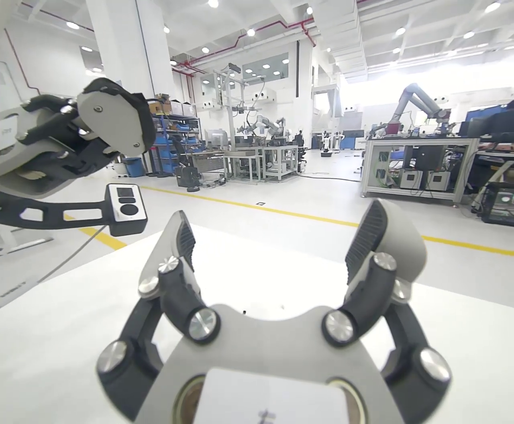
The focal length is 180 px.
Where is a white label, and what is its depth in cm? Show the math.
Pixel: (233, 396)
Opposite edges: (200, 396), (344, 396)
Size in pixels = 344 − 200 = 144 px
True size ≈ 3.4 cm
Depth = focal length × true size ÷ size in pixels = 180 × 3.4 ÷ 144 = 4.2 cm
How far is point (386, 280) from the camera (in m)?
0.067
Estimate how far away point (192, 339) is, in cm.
5.2
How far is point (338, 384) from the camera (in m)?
0.046
